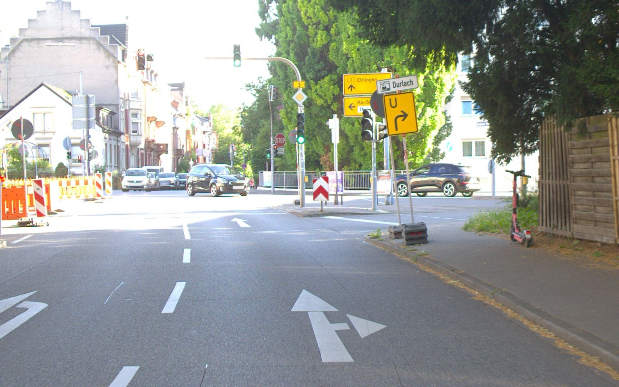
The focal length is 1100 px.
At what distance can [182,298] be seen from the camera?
38.3ft

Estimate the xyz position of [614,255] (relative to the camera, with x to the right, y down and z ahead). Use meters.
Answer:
(3.98, 0.84, 14.32)

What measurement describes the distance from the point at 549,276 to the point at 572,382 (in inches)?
208

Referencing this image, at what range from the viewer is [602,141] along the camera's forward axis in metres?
15.9

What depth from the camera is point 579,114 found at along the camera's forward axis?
1575cm

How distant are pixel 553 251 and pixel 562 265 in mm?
1771

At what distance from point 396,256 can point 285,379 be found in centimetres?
912

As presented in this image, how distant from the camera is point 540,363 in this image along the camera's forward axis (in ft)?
26.5

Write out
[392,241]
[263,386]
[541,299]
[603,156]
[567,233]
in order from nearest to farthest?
[263,386] → [541,299] → [603,156] → [567,233] → [392,241]

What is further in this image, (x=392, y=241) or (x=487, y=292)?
(x=392, y=241)

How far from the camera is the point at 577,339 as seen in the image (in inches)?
359

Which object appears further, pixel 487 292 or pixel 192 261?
pixel 192 261

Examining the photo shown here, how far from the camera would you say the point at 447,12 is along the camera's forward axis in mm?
15475

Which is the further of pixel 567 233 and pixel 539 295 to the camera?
pixel 567 233

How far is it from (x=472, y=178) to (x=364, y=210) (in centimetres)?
2324

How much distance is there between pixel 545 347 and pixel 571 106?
764 centimetres

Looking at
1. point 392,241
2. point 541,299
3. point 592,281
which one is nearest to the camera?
point 541,299

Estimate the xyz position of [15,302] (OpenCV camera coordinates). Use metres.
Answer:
(-3.00, 1.15, 11.36)

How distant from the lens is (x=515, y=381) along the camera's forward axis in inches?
293

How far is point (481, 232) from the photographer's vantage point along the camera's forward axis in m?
19.3

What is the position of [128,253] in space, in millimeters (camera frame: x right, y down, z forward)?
(-2761, 979, 16999)

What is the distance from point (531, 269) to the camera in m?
13.4

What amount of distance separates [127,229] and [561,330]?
14704mm
